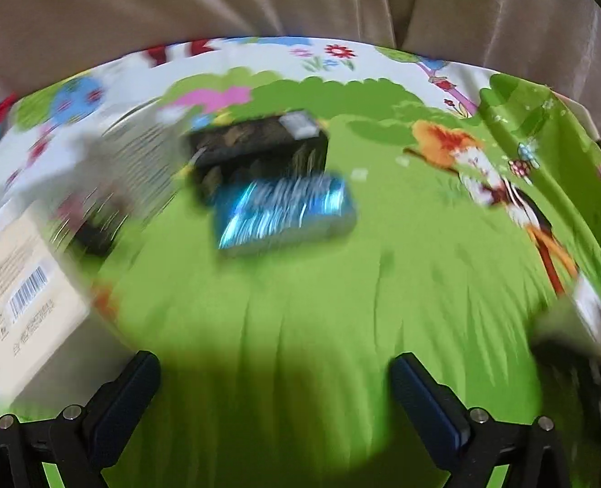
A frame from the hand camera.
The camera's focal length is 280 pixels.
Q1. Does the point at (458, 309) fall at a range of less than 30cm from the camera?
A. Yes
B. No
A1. A

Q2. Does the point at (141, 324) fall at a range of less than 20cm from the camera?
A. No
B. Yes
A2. B

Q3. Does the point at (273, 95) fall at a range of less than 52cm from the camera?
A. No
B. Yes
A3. B

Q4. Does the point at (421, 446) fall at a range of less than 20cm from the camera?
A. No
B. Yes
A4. B

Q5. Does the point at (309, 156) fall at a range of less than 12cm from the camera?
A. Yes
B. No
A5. B

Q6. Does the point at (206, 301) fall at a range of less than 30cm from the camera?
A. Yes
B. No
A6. A

